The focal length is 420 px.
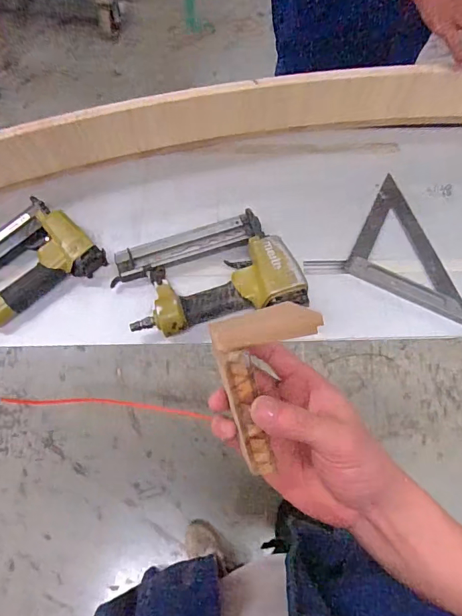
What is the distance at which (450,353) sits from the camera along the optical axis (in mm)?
1431

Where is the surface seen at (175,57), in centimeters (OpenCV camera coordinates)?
(-27.1, -121.6, 204.8)

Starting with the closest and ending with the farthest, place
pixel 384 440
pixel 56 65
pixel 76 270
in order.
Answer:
pixel 76 270 → pixel 384 440 → pixel 56 65

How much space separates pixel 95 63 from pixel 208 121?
69.30 inches

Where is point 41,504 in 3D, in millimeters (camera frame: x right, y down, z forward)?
(-559, 580, 1247)

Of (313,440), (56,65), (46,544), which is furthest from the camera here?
(56,65)

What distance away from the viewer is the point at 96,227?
2.070 feet

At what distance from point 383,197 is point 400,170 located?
0.07 meters

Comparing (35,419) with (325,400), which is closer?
(325,400)

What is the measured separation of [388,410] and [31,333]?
3.847 feet

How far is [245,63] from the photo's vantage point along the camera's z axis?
6.740 ft

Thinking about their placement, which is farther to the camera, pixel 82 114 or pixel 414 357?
pixel 414 357

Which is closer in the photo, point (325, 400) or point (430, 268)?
point (325, 400)

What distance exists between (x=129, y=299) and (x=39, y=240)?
0.15 metres

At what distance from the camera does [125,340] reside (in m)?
0.56

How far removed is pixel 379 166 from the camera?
2.246ft

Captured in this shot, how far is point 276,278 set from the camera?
537 millimetres

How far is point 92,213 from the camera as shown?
0.64 meters

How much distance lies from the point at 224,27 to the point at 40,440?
1.93m

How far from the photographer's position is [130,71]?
206.3 centimetres

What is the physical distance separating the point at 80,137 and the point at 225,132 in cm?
22.8

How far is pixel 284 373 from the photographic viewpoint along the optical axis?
31.4cm

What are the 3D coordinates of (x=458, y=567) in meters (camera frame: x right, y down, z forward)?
(0.149, 0.169, 0.276)
